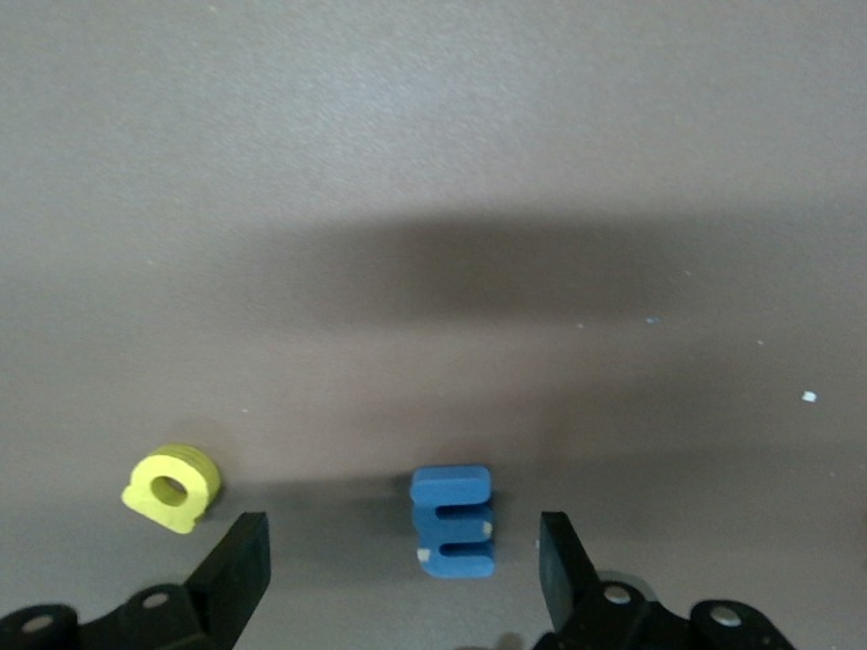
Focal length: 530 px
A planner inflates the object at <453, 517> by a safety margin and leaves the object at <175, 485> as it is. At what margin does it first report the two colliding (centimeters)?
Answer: 6.0
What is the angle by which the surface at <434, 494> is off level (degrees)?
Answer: 5
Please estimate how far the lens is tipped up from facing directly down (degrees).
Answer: 16
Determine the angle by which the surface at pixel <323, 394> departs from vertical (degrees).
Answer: 90
